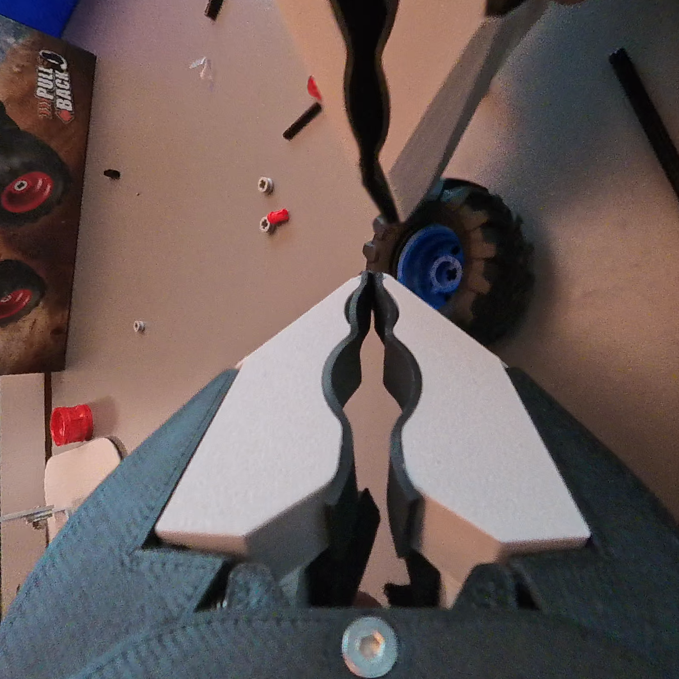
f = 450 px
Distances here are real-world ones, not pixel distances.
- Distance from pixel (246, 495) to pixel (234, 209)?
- 8.0 in
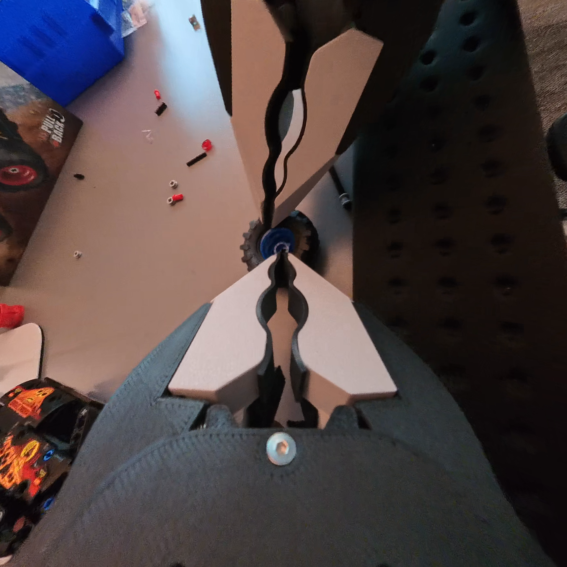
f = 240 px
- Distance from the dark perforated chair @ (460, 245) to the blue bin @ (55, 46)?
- 20.9 in
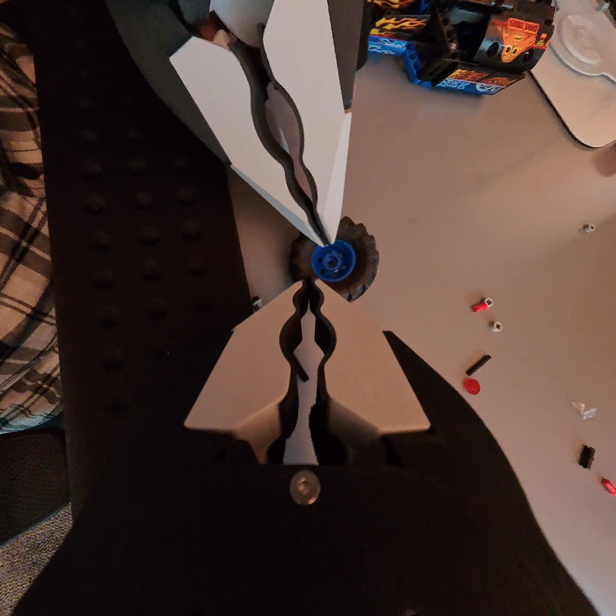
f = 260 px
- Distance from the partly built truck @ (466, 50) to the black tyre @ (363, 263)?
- 8.0 in
